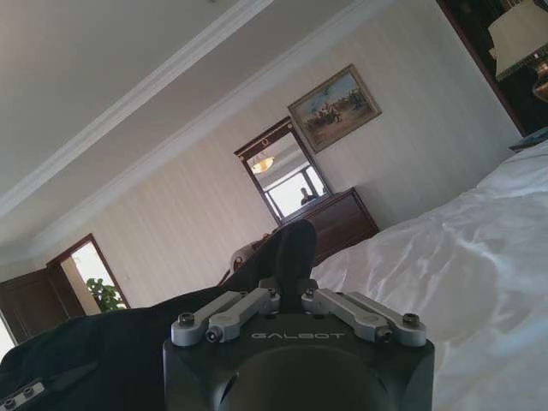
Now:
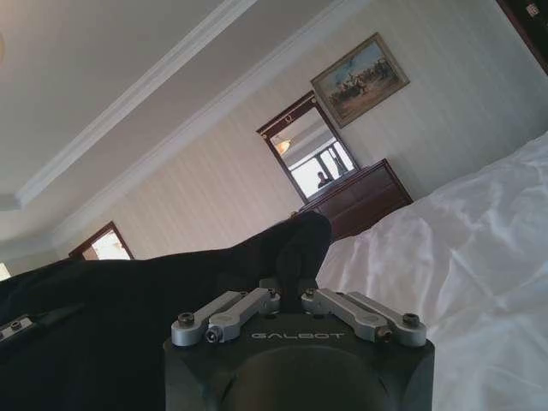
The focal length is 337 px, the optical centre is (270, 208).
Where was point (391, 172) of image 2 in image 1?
[359, 200]
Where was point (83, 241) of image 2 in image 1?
[61, 252]
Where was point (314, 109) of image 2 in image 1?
[290, 134]
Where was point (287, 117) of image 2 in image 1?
[263, 141]
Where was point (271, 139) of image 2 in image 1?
[248, 161]
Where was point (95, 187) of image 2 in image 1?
[74, 200]
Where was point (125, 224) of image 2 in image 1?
[103, 237]
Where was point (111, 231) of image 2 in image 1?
[89, 243]
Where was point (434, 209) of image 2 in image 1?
[362, 260]
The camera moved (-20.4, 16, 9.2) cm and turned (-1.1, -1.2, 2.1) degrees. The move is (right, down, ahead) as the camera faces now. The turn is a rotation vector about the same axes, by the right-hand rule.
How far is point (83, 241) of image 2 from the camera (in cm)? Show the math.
In image 1: (61, 252)
Lens distortion: small
Without the rotation = (61, 252) rotated by (1.1, 1.2, -2.1) degrees = (73, 252)
Disparity in y = 252 - 241 = 11 px
Pixels from centre = 252 - 208 = 44 px
Depth = (focal length * move down - pixels from centre * move ahead) / disparity = (337 * 16 - 44 * 9.2) / 11 = (5392 - 404.8) / 11 = 4987.2 / 11 = 453.4 cm
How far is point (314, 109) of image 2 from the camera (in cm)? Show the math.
In image 1: (290, 134)
Lens distortion: small
Without the rotation = (290, 134) rotated by (1.1, 1.2, -2.1) degrees = (294, 126)
Disparity in x = 294 - 314 = -20 px
Pixels from centre = 294 - 270 = 24 px
Depth = (focal length * move right - pixels from centre * move ahead) / disparity = (337 * (-20.4) - 24 * 9.2) / (-20) = (-6874.8 - 220.8) / (-20) = -7095.6 / (-20) = 354.8 cm
